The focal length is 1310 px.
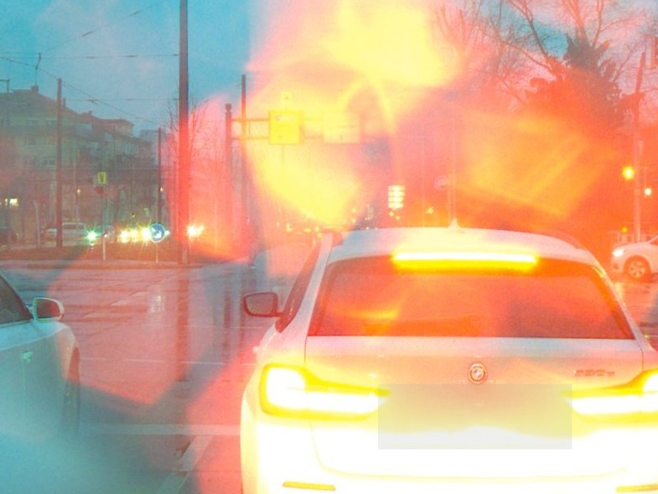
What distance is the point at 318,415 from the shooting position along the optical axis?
4.88m

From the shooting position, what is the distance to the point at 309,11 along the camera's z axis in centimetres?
6864

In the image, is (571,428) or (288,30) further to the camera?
(288,30)

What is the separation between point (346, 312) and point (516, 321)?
2.09 ft

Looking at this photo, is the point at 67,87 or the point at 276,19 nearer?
the point at 67,87

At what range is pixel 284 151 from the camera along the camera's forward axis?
6932 centimetres

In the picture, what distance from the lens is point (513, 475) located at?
15.7ft

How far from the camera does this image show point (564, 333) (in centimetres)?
485

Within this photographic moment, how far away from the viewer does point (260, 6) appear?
6847 cm

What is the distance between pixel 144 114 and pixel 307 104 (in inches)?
993

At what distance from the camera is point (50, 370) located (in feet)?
25.2

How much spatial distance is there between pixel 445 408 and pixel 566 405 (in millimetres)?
455

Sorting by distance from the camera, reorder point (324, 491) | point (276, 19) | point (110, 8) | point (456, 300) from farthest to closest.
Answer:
point (276, 19)
point (110, 8)
point (456, 300)
point (324, 491)

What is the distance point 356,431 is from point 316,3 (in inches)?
2555

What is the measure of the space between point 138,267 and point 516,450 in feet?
133

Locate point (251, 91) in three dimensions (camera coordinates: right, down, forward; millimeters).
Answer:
(-4095, -7851, 69102)

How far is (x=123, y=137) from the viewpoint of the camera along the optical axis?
49.0 meters

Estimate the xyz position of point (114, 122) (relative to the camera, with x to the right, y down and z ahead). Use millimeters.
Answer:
(-7263, -4011, 44573)

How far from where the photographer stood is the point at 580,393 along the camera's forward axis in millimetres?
4885

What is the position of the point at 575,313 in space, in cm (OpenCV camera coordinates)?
(92, 23, 485)

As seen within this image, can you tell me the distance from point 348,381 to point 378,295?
33cm

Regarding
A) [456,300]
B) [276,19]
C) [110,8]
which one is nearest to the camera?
[456,300]

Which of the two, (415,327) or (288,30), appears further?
(288,30)
